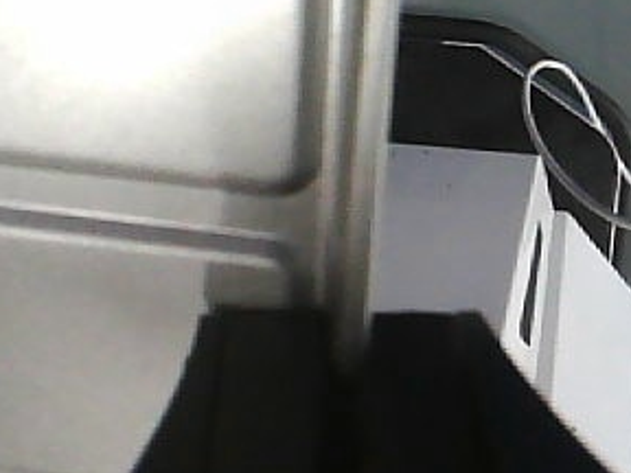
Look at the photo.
1. The spot at (494, 5) is how far from the camera?
92.1 cm.
2. In the actual world, the spot at (366, 123) is how far from the spot at (494, 5)?
83.8 cm.
3. Please tell me the depth of the spot at (366, 123) as seen from the camera.
11.7 cm.
4. Please compare the spot at (520, 248) and the spot at (340, 180) and say which is nearer to the camera.
The spot at (340, 180).
5. For this image, determine the depth of the spot at (290, 51).
11.4 cm.
6. Camera-to-spot at (307, 47) range?
11.4 cm.
